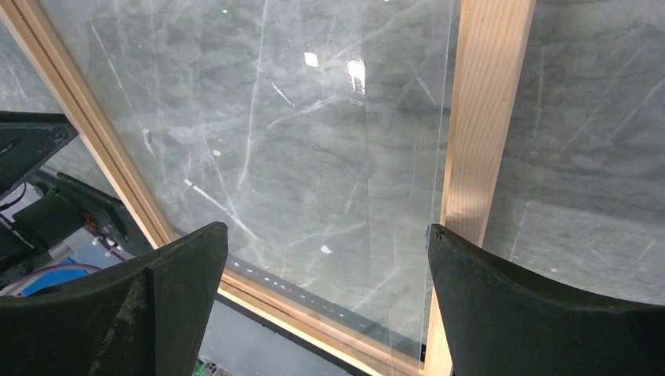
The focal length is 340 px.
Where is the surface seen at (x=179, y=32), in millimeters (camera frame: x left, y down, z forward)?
(91, -87, 192)

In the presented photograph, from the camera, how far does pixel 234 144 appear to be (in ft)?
0.756

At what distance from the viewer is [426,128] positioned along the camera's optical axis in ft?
0.504

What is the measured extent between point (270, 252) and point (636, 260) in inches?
9.66

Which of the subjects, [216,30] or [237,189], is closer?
[216,30]

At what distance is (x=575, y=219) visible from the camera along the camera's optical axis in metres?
0.145

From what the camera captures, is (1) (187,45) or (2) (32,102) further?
(2) (32,102)

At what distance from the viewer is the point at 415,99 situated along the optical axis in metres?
0.148

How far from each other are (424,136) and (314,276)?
0.176 metres

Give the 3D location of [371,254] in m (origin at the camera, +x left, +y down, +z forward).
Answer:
(-0.022, 0.046, 0.230)

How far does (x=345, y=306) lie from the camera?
0.294m

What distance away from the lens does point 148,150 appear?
295 millimetres

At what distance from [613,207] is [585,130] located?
0.037 metres

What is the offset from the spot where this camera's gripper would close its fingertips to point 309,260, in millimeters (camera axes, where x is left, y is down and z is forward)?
(18, 41, 126)

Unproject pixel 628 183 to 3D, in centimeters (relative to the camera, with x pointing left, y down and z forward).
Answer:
(-10.9, -0.1, 12.6)

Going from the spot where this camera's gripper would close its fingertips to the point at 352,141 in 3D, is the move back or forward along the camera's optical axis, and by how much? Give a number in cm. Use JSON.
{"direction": "forward", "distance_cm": 3.0}

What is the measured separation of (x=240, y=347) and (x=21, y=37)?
0.482 meters

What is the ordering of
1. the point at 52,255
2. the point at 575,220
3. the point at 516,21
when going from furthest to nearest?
the point at 52,255 > the point at 575,220 > the point at 516,21

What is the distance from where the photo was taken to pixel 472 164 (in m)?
0.125

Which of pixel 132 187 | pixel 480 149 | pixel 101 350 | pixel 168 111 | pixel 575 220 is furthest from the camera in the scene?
pixel 132 187

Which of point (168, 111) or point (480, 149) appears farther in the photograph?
point (168, 111)

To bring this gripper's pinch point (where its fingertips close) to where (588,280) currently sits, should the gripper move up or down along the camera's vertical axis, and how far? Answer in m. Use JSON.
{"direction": "down", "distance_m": 0.026}

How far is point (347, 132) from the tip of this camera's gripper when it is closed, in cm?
5.5

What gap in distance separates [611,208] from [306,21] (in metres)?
0.149

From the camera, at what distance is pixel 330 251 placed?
25.2 centimetres

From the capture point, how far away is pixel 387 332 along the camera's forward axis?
0.937 ft

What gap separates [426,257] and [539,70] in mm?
122
